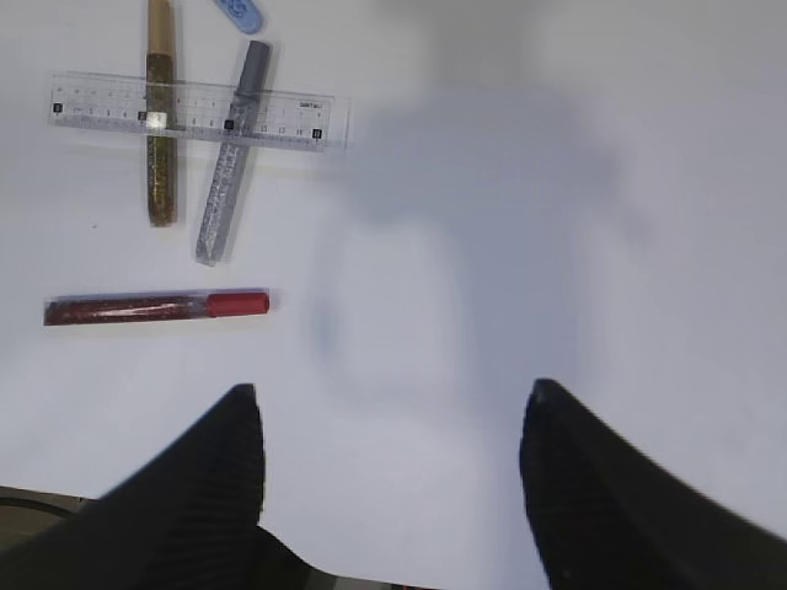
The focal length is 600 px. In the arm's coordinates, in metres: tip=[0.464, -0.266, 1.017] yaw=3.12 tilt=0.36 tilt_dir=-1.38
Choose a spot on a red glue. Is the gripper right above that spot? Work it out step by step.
Red glue: at (153, 307)
Spot straight below the gripper: (414, 285)
Error right in the image: about -0.150 m
Error up in the image: about -0.012 m
Image right, in the arm's axes = (cos(yaw), sin(yaw)) = (cos(3.12), sin(3.12)) = (-1.000, 0.022)
Image up, in the arm's axes = (-sin(yaw), cos(yaw)) = (-0.022, -1.000)
Move = error right * image right + error up * image up = -0.150 * (-1.000, 0.022) + (-0.012) * (-0.022, -1.000) = (0.150, 0.009) m
Goal = tip + move = (0.464, -0.266) + (0.150, 0.009) = (0.614, -0.257) m
Length of the move = sqrt(0.150^2 + 0.009^2) = 0.150 m
Lined up (within 0.02 m)? 0.150 >= 0.02, so no
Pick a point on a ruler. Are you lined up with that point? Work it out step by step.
Ruler: at (197, 114)
Spot straight below the gripper: (414, 285)
Error right in the image: about -0.126 m
Error up in the image: about 0.099 m
Image right, in the arm's axes = (cos(yaw), sin(yaw)) = (cos(3.12), sin(3.12)) = (-1.000, 0.022)
Image up, in the arm's axes = (-sin(yaw), cos(yaw)) = (-0.022, -1.000)
Move = error right * image right + error up * image up = -0.126 * (-1.000, 0.022) + 0.099 * (-0.022, -1.000) = (0.124, -0.102) m
Goal = tip + move = (0.464, -0.266) + (0.124, -0.102) = (0.588, -0.368) m
Length of the move = sqrt(0.124^2 + (-0.102)^2) = 0.161 m
Lined up (within 0.02 m)? 0.161 >= 0.02, so no
